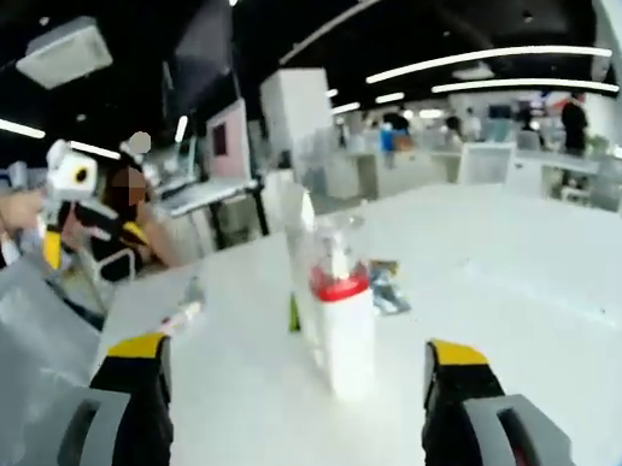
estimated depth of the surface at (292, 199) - 20.2 cm
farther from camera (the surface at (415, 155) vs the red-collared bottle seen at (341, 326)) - the surface at (415, 155)
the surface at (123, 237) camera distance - 30.8 cm
